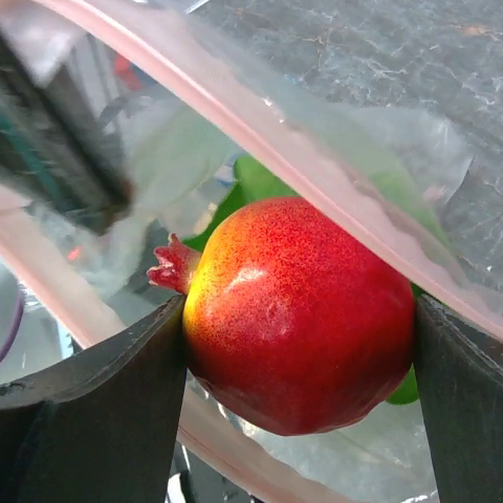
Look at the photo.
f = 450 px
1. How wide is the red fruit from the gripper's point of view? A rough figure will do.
Approximately 6 cm.
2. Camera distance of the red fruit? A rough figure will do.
Somewhere near 11 cm.
